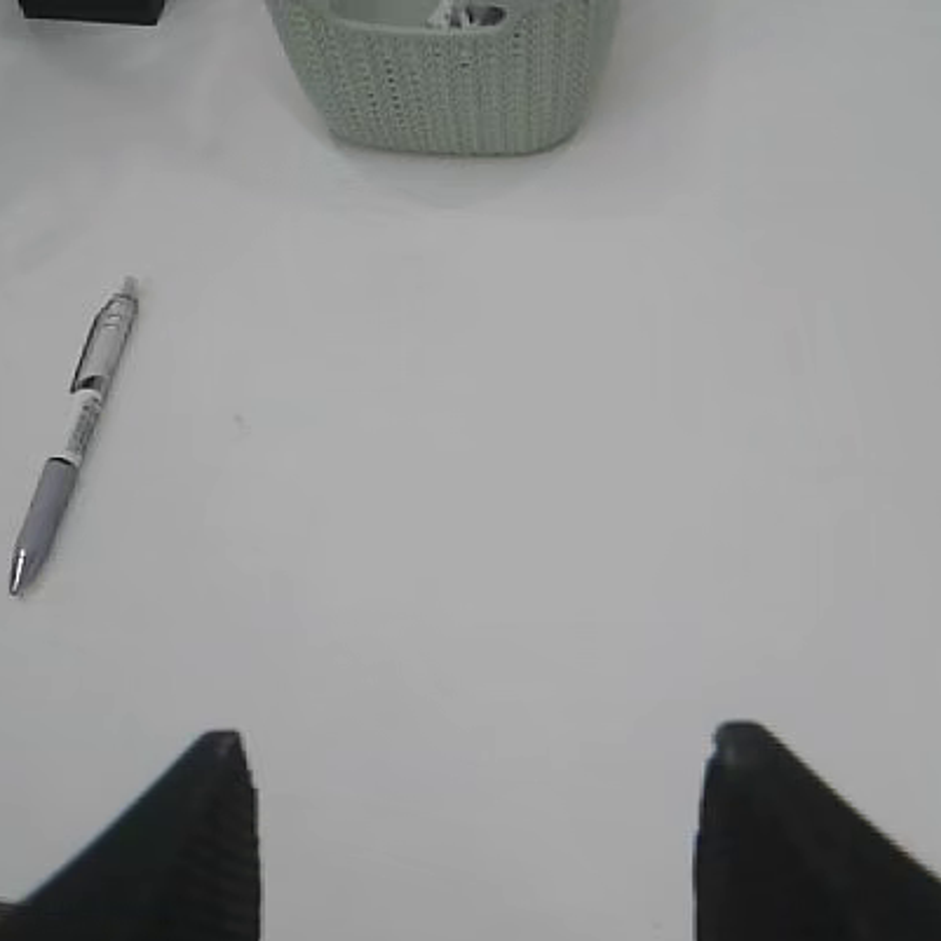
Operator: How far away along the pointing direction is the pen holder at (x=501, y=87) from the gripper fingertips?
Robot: 16.1in.
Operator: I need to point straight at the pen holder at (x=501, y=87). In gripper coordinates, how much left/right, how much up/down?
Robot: Right 0.8in, up 1.5in.
